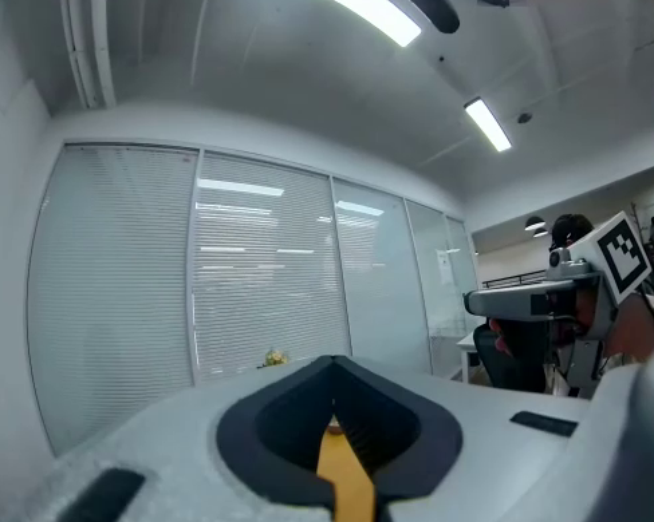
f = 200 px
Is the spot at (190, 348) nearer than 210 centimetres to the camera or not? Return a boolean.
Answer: True
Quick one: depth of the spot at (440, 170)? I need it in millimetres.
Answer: 3206 millimetres.
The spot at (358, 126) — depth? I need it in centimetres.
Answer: 219.8 centimetres.
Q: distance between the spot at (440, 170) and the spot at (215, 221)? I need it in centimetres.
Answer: 369.9 centimetres.
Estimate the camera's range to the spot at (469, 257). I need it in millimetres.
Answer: 3121 millimetres.
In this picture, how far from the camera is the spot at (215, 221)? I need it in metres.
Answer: 1.194 metres.
